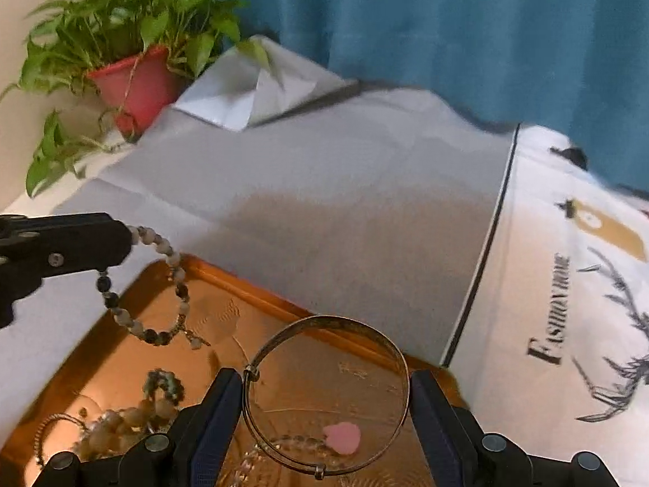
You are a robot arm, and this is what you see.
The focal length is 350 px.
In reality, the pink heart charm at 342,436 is 2.0 cm wide.
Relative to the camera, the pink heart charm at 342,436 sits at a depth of 17.5 cm.
